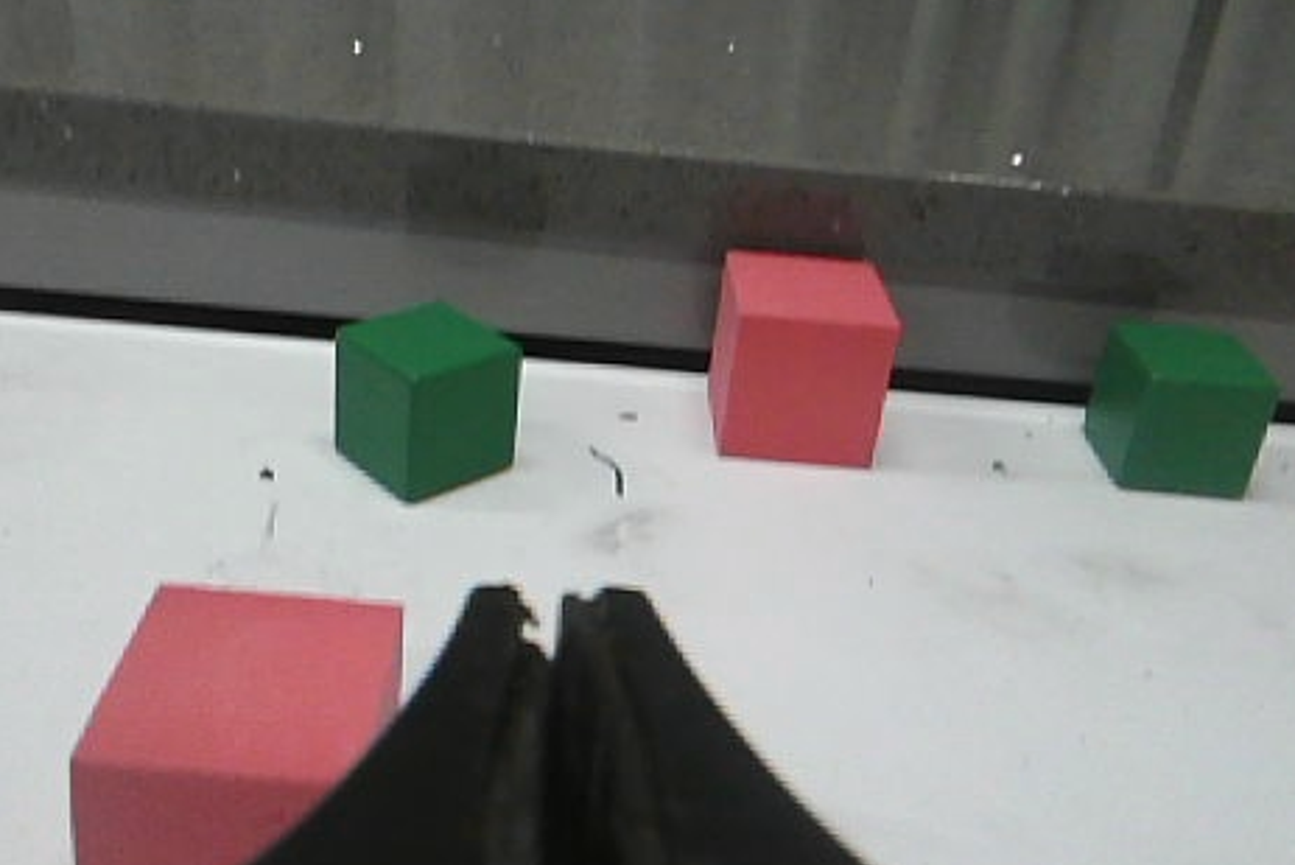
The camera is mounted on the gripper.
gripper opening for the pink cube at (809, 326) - 6.6 cm
